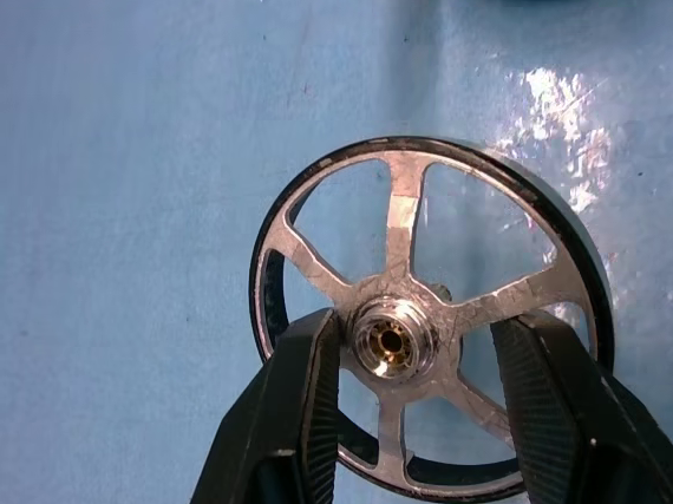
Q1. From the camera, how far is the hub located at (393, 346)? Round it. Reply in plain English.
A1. Relative to the camera, the hub located at (393, 346) sits at a depth of 10 cm.

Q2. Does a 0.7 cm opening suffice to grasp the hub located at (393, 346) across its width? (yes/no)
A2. No.

